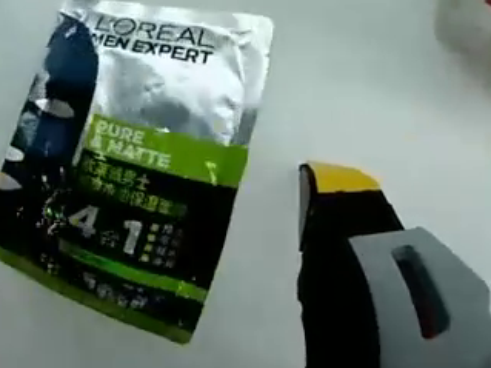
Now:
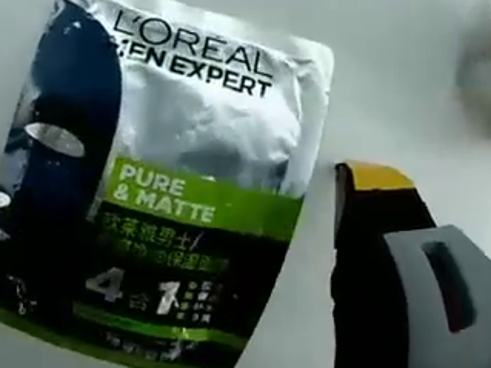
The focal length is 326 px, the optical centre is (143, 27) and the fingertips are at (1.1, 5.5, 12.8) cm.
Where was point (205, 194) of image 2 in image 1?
[161, 142]
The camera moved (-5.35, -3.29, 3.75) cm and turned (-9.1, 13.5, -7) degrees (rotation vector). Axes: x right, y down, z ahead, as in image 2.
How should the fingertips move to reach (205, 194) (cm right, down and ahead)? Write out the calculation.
In image 1: (161, 142)
Lens distortion: noticeable, but triangulation still works here
Without the rotation = (161, 142) rotated by (9.1, -13.5, 7) degrees = (74, 85)
Shift in x = 74 - 205 = -131 px
Pixels from centre = 74 - 143 = -69 px
Depth = (focal length * move right - pixels from centre * move ahead) / shift = (326 * (-5.35) - (-69) * 3.75) / (-131) = (-1744.1 - (-258.75)) / (-131) = -1485.35 / (-131) = 11.3 cm
Right of the camera: about 2.4 cm
Down from the camera: about 6.5 cm
Offset = (right, down, depth) - fingertips = (2.4, 6.5, 11.3) - (1.1, 5.5, 12.8) = (1.3, 1.0, -1.5) cm
Between the fingers? yes
